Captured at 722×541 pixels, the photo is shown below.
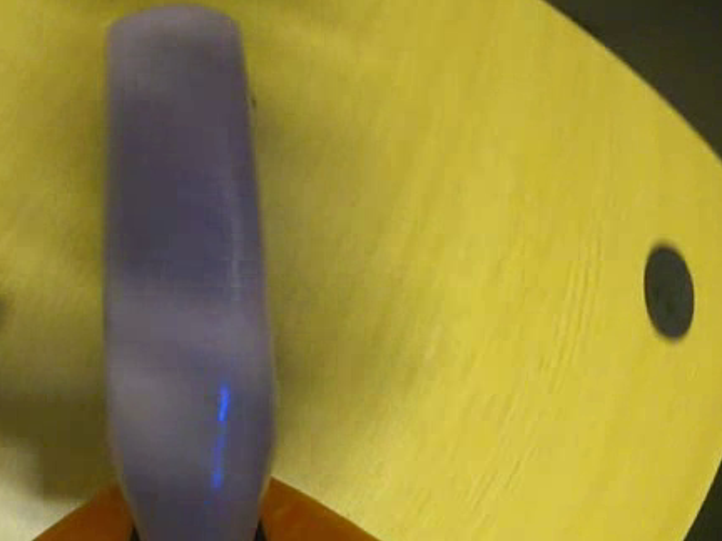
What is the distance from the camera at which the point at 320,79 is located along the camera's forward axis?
6.81 inches

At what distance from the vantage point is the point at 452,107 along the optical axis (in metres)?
0.192

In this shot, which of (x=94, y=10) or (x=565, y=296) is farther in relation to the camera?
(x=565, y=296)

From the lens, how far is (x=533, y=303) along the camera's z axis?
0.649 ft

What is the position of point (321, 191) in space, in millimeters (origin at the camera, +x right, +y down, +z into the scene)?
(-12, -29, 169)

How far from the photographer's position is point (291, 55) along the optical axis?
6.73 inches

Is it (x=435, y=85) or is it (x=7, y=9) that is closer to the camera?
(x=7, y=9)

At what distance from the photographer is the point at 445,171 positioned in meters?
0.188

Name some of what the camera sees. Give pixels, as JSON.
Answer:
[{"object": "broom handle", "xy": [186, 314]}]

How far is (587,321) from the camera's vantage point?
21.0 centimetres

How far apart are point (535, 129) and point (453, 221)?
0.065 metres

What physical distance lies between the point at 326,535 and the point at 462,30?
20.4 centimetres

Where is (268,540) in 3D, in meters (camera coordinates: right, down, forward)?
(-0.015, 0.064, 0.098)

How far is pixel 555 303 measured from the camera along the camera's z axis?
203 mm

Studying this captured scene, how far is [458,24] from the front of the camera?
7.85 inches

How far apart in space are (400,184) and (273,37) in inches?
2.86
